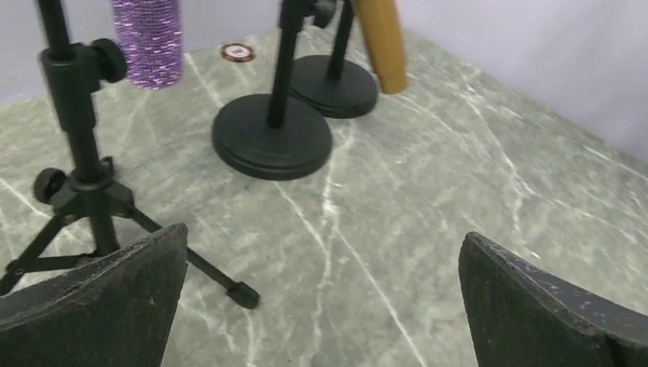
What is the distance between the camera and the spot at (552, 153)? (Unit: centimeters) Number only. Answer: 52.5
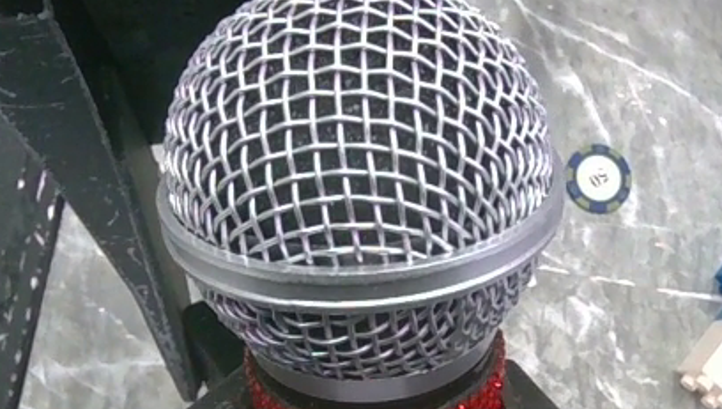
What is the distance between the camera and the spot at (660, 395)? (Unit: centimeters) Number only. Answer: 41.7
